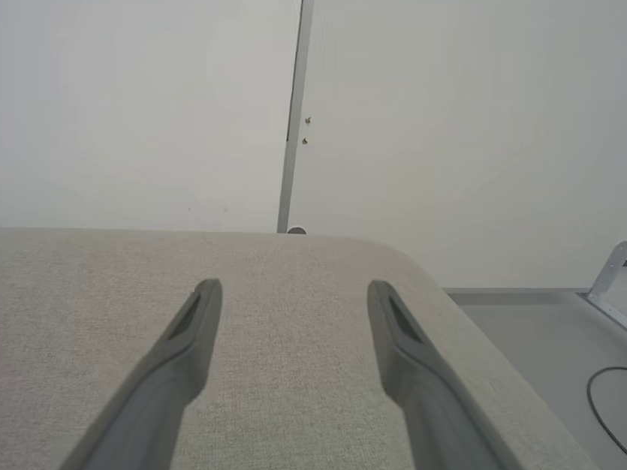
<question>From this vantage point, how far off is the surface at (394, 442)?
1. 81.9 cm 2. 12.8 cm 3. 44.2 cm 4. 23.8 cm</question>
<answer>4</answer>
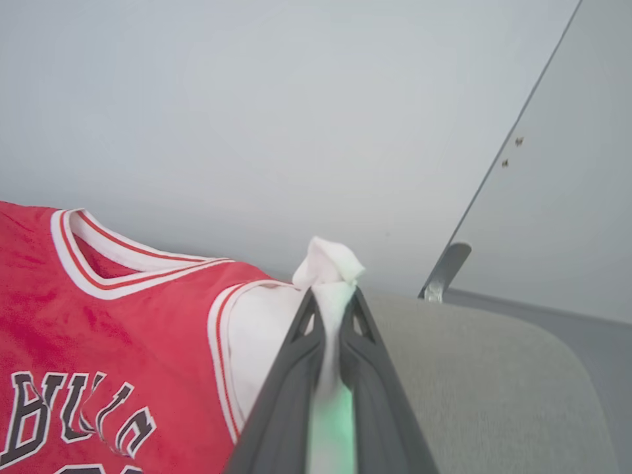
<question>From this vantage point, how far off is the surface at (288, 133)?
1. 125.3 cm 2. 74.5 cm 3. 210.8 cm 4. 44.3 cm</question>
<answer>4</answer>
